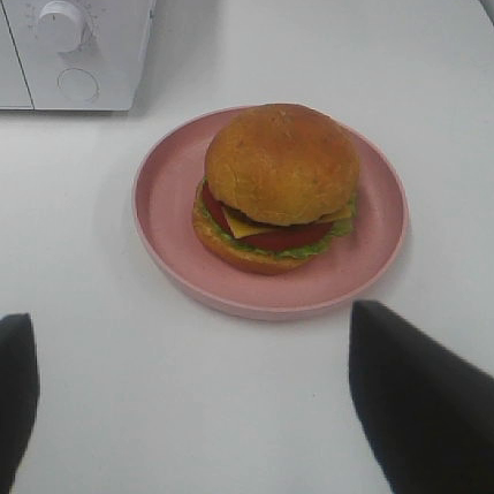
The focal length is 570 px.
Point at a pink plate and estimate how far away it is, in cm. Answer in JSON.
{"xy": [357, 258], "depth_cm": 42.5}
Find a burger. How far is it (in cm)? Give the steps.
Location: (274, 199)
Edges: (264, 273), (292, 103)
Apparent size = sqrt((292 - 264)^2 + (273 - 103)^2) = 172 px
Actual size: about 12.0 cm
Depth = focal length * actual size / apparent size = 570 * 12.0 / 172 = 39.8 cm
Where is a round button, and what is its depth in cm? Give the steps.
Location: (77, 84)
Edges: (58, 85), (97, 85)
Apparent size = 97 - 58 = 39 px
Actual size: about 3.5 cm
Depth = focal length * actual size / apparent size = 570 * 3.5 / 39 = 51.2 cm
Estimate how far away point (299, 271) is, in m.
0.418
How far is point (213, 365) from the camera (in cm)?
38.0
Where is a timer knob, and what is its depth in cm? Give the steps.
Location: (62, 28)
Edges: (62, 1), (62, 52)
Apparent size = 52 - 1 = 51 px
Actual size: about 3.9 cm
Depth = focal length * actual size / apparent size = 570 * 3.9 / 51 = 43.6 cm
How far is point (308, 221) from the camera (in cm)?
37.8
